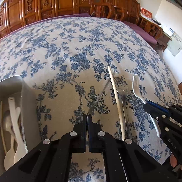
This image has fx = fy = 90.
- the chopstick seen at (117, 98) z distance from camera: 6.6 inches
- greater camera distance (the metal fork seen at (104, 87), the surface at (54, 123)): the metal fork seen at (104, 87)
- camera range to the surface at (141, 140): 5.4 inches
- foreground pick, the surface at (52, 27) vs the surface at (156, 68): the surface at (156, 68)
